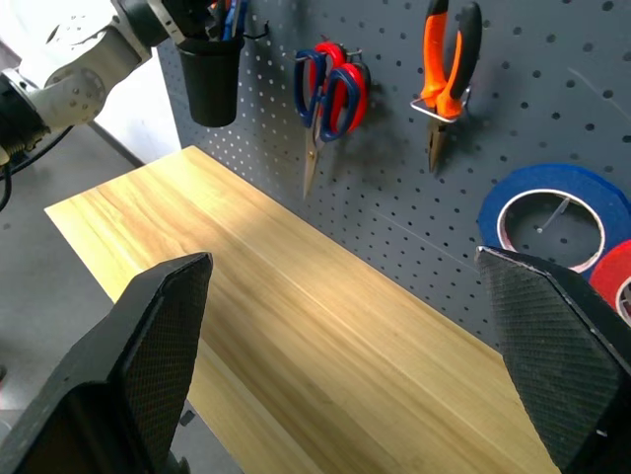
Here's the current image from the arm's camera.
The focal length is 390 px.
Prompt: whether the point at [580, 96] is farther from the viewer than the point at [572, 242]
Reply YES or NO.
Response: NO.

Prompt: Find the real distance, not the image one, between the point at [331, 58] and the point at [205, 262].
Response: About 32.8 centimetres.

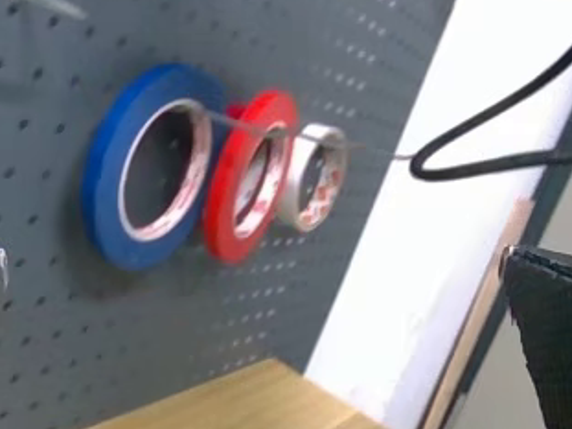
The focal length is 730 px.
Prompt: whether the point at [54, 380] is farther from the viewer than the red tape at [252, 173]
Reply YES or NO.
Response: NO.

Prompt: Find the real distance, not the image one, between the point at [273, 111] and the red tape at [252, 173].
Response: About 5.5 centimetres.

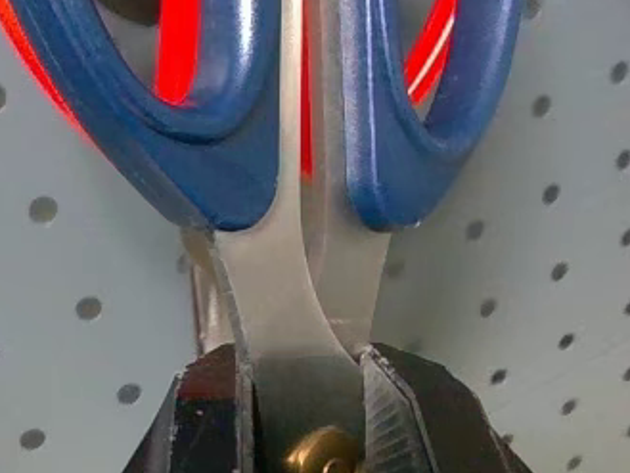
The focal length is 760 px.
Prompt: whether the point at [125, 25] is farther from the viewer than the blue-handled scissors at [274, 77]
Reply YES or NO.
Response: YES.

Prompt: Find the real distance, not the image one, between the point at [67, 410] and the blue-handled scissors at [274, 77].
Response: About 10.9 centimetres.

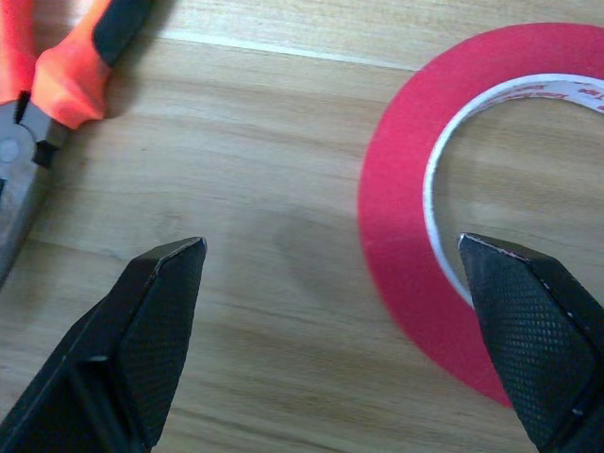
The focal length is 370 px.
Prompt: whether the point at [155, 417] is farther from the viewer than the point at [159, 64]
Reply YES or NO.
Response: NO.

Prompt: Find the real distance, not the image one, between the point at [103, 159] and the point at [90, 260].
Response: About 3.5 centimetres.

